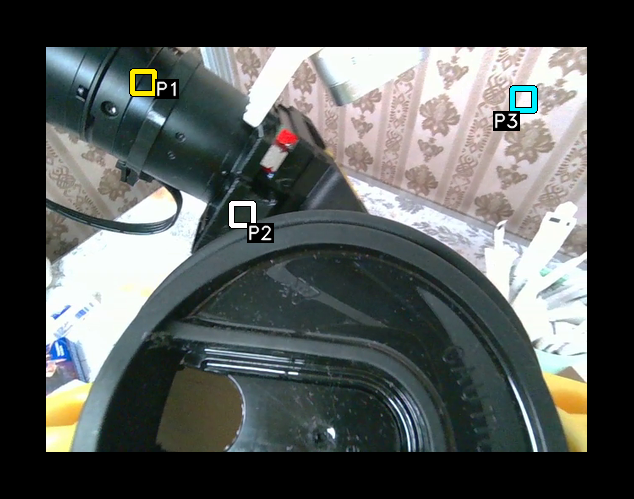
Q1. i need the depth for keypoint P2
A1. 135 mm.

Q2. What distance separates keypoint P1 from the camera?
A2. 126 mm.

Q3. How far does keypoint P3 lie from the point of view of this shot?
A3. 466 mm.

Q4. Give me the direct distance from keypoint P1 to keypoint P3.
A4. 517 mm.

